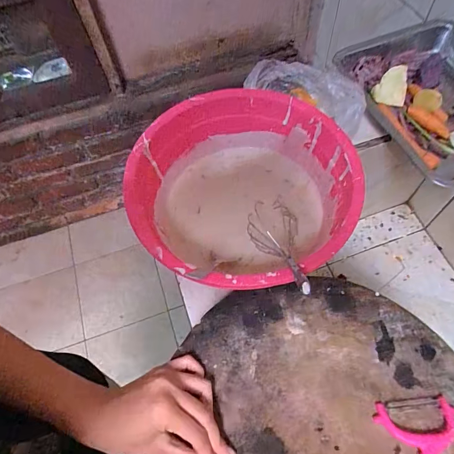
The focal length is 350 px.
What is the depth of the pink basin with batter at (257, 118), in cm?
43.7
